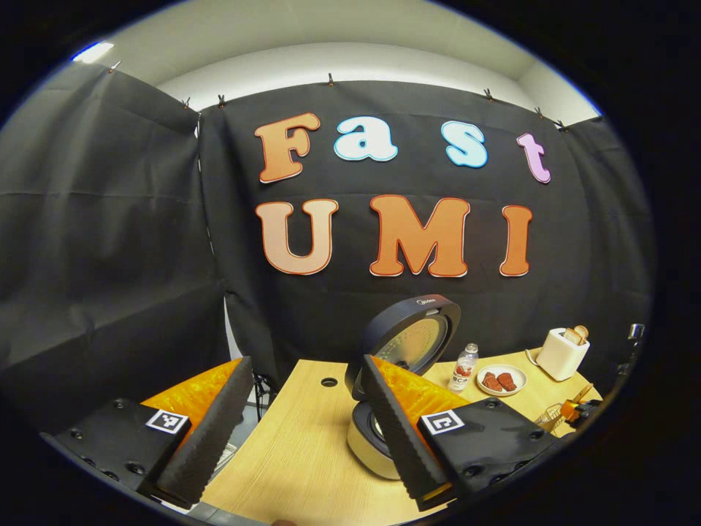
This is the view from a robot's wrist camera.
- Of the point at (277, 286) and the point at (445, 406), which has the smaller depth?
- The point at (445, 406).
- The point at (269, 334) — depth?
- Approximately 1.013 m.
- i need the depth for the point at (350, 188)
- Approximately 0.779 m.
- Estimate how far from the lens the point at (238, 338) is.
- Approximately 0.952 m.
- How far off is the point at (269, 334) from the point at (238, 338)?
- Approximately 0.155 m.
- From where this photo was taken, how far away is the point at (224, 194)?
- Approximately 0.847 m.
